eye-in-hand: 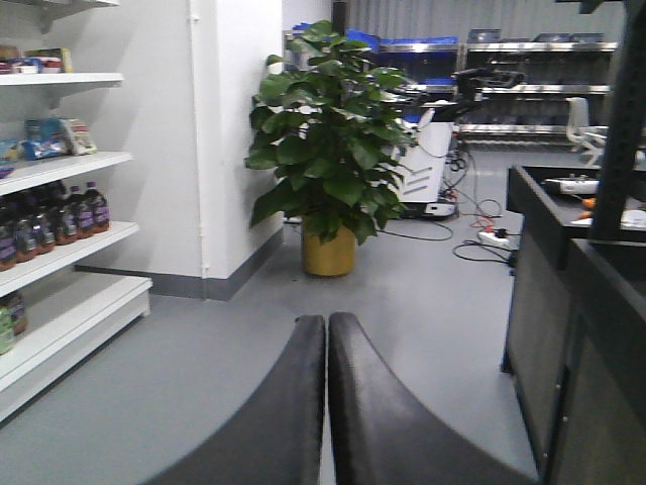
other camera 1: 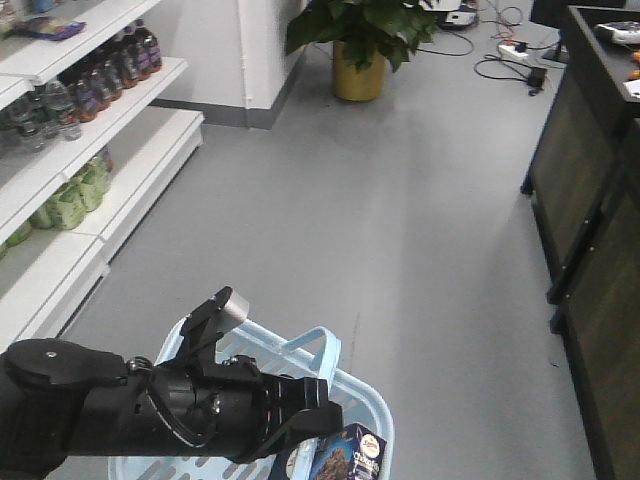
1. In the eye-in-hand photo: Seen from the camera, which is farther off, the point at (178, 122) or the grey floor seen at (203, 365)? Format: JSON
{"result": "point at (178, 122)"}
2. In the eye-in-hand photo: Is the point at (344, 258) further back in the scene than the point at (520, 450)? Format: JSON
{"result": true}
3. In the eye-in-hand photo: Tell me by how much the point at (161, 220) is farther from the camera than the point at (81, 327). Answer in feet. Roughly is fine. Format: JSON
{"result_ft": 2}
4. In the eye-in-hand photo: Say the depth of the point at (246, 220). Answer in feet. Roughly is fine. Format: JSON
{"result_ft": 9}
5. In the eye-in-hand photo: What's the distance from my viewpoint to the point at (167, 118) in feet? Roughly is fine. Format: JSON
{"result_ft": 7}
